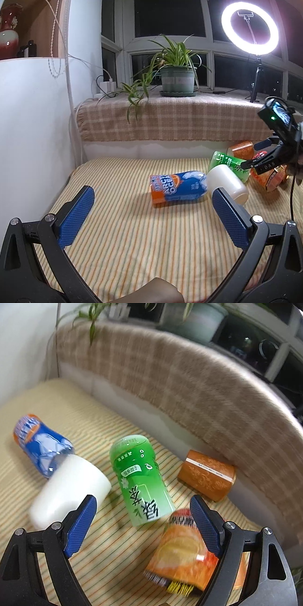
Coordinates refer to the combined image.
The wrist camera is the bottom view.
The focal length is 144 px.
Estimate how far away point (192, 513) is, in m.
0.11
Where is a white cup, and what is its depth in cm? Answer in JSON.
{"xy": [69, 492], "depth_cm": 12.8}
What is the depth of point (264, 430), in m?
0.14
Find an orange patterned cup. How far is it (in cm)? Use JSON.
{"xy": [208, 475], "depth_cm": 19.9}
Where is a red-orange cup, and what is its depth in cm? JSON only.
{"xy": [181, 552], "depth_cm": 11.5}
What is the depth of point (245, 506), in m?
0.24
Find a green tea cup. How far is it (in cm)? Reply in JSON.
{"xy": [140, 482], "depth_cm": 16.5}
